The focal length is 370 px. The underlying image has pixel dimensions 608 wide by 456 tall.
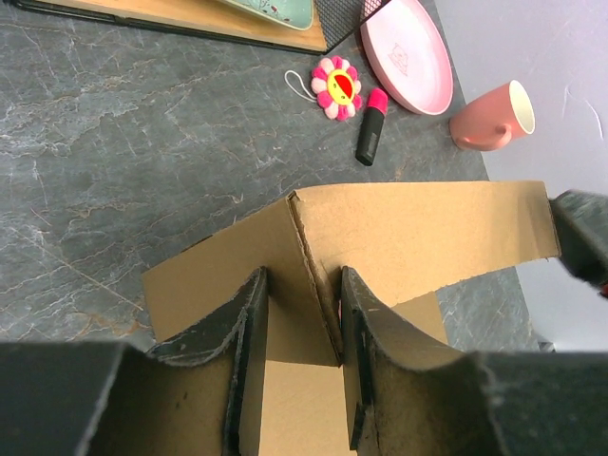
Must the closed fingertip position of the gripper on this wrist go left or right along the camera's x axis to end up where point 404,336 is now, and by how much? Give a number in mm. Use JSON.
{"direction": "right", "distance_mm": 23}

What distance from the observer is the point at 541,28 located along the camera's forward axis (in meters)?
0.59

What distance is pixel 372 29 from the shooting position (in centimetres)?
49.7

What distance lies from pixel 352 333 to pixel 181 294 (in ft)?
0.47

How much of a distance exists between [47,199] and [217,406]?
0.23 metres

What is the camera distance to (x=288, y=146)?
371 millimetres

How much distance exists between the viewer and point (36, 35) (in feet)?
0.81

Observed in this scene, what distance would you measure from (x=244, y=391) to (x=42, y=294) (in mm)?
203

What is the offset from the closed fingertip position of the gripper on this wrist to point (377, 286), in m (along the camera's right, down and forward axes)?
(0.031, 0.006, 0.011)

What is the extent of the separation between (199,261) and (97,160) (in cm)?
12.9

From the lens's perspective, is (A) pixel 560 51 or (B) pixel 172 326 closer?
(B) pixel 172 326

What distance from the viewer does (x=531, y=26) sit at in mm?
597

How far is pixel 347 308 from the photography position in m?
0.11

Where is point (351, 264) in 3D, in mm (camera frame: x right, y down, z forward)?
(17, 14, 149)

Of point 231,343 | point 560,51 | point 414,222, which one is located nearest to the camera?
point 231,343

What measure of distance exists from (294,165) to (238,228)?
0.22 metres

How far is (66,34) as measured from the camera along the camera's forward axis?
25.9 cm

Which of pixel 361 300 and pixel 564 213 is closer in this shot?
pixel 361 300

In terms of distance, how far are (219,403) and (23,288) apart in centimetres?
21.7

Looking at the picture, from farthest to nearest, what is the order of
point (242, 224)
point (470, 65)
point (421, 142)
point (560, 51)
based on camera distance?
point (470, 65) → point (560, 51) → point (421, 142) → point (242, 224)

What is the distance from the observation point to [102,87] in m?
0.27

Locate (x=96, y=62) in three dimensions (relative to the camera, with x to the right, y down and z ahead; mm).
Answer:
(-155, -121, 268)

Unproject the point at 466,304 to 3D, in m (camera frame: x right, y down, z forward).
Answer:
(0.223, 0.107, 0.526)

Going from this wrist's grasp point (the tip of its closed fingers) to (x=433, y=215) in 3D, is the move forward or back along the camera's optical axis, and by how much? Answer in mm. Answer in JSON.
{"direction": "forward", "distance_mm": 43}

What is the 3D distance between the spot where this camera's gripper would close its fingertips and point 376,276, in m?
0.03

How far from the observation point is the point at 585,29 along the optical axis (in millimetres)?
552

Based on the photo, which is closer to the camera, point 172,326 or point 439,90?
point 172,326
